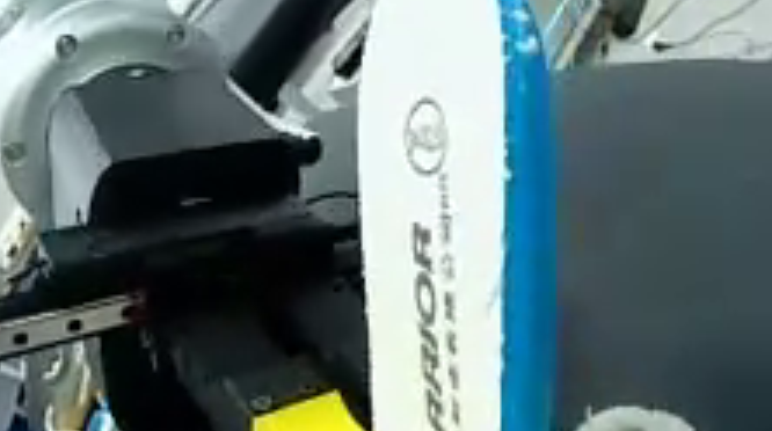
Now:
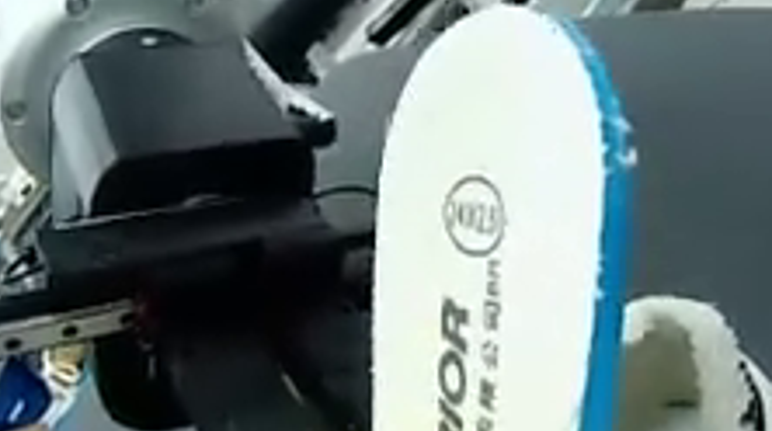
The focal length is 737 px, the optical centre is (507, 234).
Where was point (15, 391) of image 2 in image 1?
out of view
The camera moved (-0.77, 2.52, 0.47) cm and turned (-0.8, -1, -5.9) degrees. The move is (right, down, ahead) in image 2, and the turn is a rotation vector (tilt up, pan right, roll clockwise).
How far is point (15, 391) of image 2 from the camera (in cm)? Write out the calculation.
Match in image 1: out of view, so can't triangulate
Depth: about 338.1 cm
